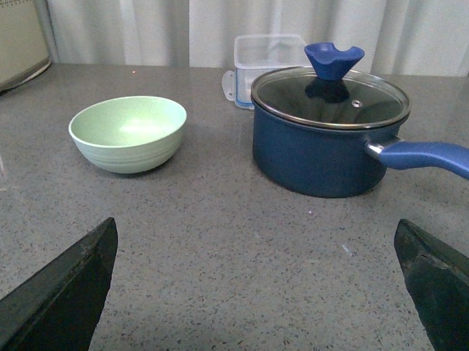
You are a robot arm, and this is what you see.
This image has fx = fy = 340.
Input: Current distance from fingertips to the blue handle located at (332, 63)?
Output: Roughly 27.8 cm.
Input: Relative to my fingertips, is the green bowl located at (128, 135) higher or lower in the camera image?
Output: Higher.
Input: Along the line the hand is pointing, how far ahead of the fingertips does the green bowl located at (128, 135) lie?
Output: Roughly 31.6 cm.
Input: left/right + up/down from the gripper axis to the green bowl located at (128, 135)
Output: Left 13.1 cm, down 13.3 cm.
